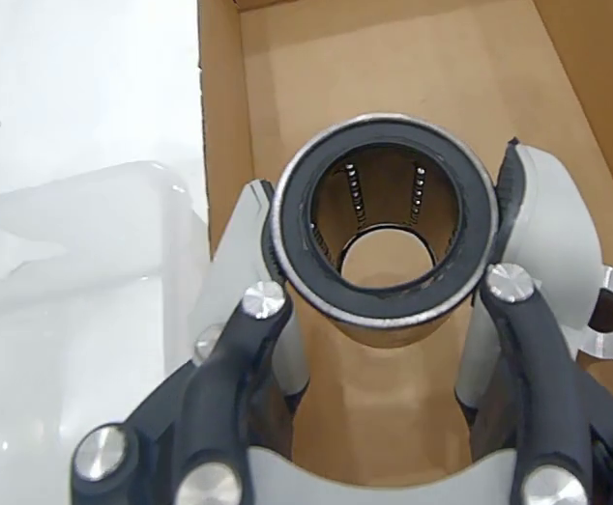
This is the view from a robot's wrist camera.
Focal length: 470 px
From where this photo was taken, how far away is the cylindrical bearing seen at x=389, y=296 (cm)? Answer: 10.3 centimetres
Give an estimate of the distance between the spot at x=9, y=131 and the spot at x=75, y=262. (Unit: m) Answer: 0.154 metres
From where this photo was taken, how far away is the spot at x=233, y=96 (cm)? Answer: 27.0 centimetres
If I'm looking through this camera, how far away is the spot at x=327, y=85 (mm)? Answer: 288 millimetres
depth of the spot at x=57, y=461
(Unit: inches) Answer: 10.6 inches
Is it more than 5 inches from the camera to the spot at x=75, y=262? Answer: Yes
